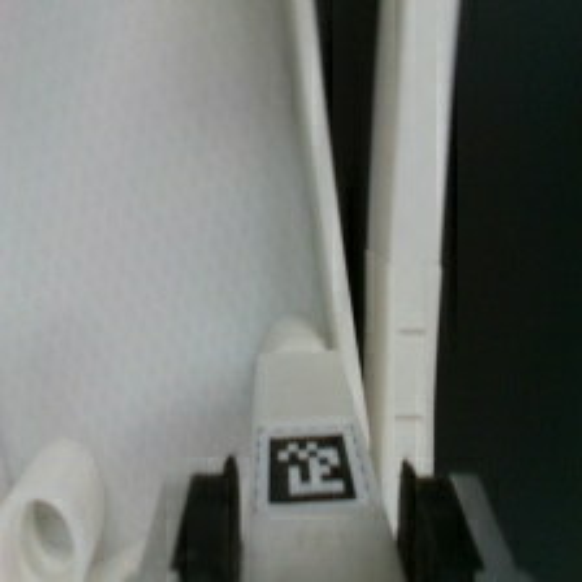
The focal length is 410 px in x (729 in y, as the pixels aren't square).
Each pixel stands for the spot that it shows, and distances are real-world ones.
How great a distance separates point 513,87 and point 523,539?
12.7 cm

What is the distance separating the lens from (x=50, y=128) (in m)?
0.162

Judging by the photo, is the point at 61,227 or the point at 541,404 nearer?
the point at 61,227

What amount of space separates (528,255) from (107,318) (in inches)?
7.53

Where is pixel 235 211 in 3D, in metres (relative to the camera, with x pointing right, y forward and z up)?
(-0.025, 0.174, 0.018)

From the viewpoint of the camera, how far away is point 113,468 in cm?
17.7

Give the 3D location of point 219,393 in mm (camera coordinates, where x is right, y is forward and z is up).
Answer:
(-33, 180, -27)

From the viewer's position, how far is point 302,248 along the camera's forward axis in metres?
0.179

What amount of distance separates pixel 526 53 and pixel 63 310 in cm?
21.0

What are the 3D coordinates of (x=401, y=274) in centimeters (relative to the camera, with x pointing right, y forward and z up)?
(4.1, 16.0, 0.3)

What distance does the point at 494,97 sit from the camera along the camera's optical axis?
18.7cm

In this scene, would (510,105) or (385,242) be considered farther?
(510,105)

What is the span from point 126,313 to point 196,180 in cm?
4.3

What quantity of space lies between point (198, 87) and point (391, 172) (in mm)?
80

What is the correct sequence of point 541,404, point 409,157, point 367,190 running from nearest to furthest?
point 409,157 < point 367,190 < point 541,404

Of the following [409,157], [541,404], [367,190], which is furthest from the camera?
[541,404]

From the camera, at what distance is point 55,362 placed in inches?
6.70

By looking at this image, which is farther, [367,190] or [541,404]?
[541,404]

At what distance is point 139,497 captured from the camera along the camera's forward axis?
0.180 meters

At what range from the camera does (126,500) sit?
17.9 cm

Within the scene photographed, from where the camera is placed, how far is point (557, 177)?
19.4 cm

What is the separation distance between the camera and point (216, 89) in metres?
0.168

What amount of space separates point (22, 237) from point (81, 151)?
3.1cm
